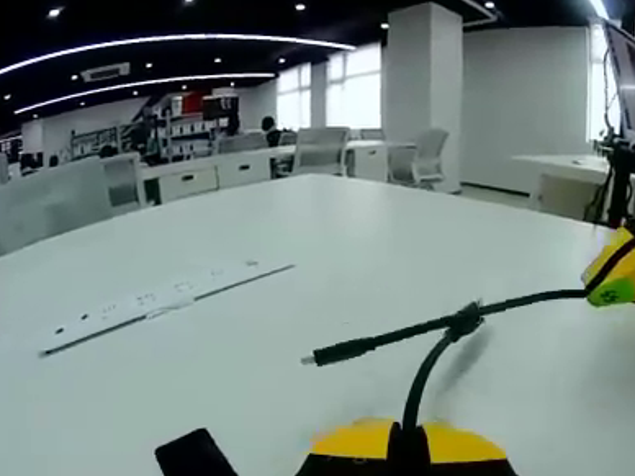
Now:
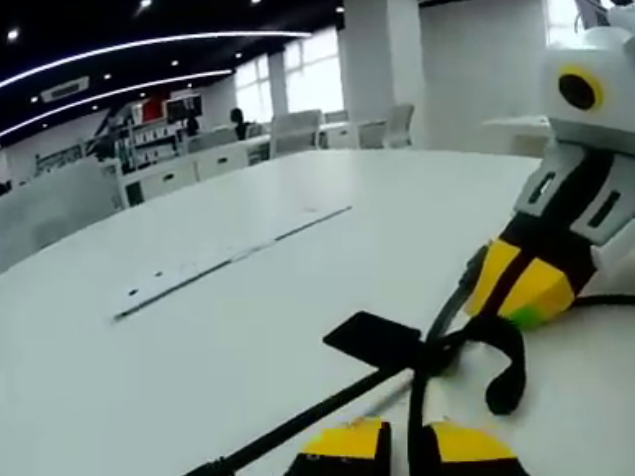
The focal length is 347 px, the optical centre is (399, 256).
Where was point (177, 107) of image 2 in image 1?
[214, 105]
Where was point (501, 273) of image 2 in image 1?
moved
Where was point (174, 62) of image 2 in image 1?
[217, 60]
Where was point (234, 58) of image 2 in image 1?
[278, 62]
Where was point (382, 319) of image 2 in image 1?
[218, 445]
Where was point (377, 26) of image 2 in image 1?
[419, 47]
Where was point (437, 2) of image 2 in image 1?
[482, 27]
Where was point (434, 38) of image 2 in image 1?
[476, 64]
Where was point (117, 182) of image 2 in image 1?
[135, 176]
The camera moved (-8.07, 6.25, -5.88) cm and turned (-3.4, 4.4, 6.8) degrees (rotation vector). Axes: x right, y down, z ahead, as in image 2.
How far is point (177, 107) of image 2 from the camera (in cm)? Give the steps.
In image 1: (214, 105)
Lens distortion: too large to triangulate
Depth by eye ~ 380.9 cm
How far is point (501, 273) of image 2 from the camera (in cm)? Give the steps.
In image 1: it moved, so can't triangulate
Depth by eye ~ 17.2 cm
